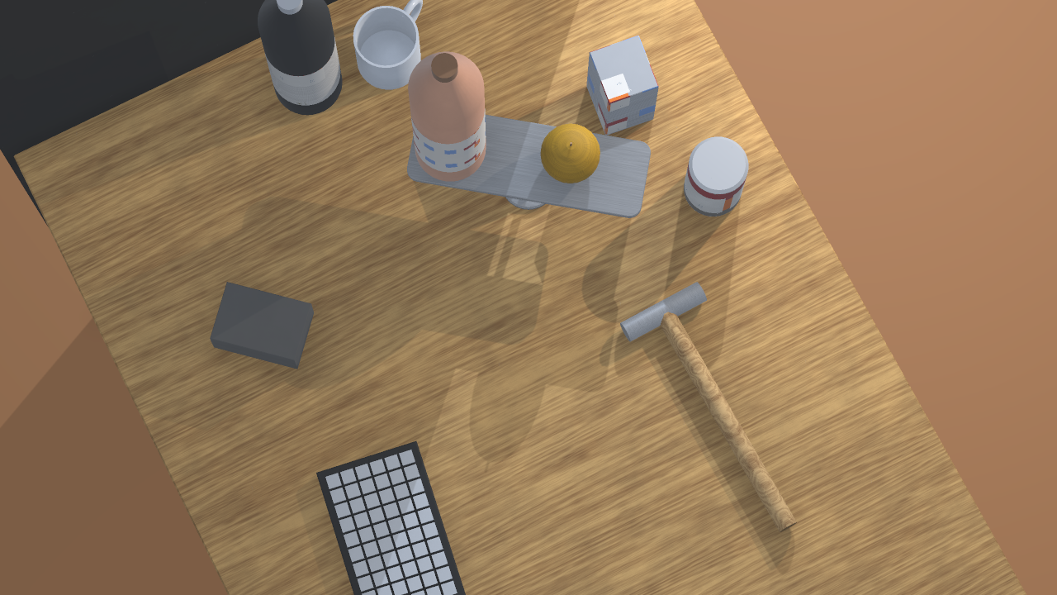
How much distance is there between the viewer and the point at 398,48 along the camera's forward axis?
350.1 centimetres

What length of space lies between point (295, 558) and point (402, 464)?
0.175m

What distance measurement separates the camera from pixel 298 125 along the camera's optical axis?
136.99 inches

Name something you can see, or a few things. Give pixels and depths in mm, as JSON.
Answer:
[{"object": "box", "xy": [622, 85], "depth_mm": 3355}, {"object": "hammer", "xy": [710, 392], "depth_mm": 3372}]

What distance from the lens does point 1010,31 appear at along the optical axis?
4439 mm

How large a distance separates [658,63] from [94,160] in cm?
73.3

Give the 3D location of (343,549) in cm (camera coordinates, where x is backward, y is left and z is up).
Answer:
(-333.3, 22.7, -30.9)

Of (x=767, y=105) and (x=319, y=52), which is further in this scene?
(x=767, y=105)

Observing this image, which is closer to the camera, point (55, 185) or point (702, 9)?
point (55, 185)

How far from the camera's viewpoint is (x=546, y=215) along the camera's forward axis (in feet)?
11.327

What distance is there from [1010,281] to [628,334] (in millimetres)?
1147

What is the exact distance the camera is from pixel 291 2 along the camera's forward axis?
319.1cm

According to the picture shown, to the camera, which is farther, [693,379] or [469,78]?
[693,379]

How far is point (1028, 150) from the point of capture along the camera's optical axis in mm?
4390

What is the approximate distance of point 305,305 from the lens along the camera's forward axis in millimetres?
3371

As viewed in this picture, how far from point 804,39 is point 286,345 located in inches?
54.97

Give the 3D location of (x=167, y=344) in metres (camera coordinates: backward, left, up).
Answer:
(-3.409, 0.453, -0.058)

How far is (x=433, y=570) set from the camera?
332.8cm
